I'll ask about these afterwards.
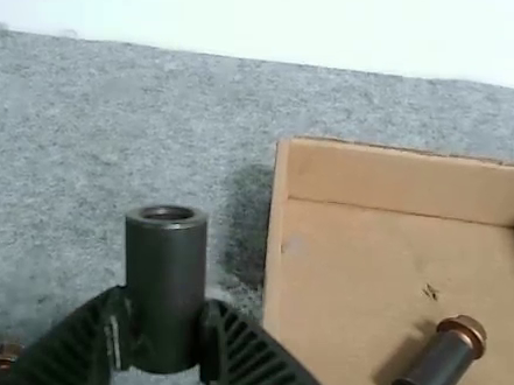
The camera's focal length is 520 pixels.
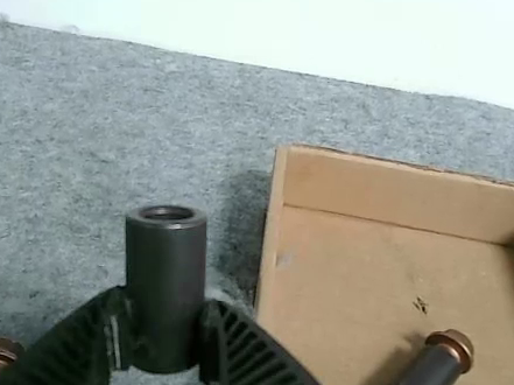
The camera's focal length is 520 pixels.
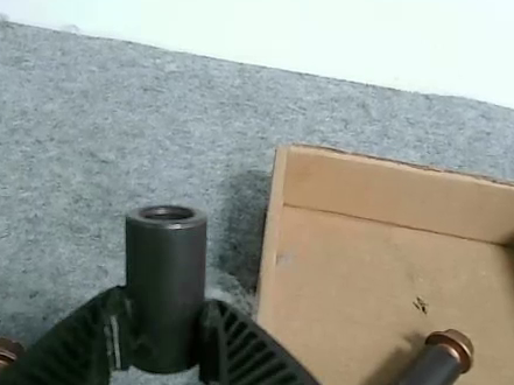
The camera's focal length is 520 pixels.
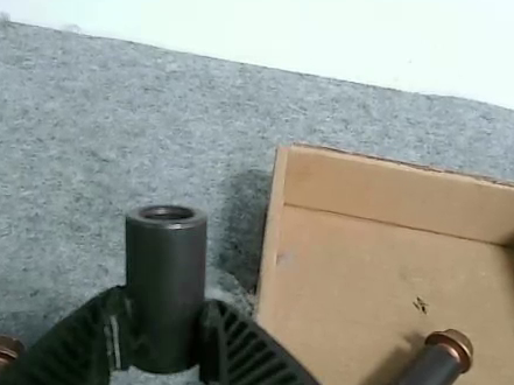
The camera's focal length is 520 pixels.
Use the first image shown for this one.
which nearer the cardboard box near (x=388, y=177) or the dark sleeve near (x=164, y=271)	the dark sleeve
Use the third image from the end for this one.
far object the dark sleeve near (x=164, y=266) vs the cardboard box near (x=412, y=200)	the cardboard box
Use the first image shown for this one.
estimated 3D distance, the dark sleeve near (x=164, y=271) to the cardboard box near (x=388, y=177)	8 inches
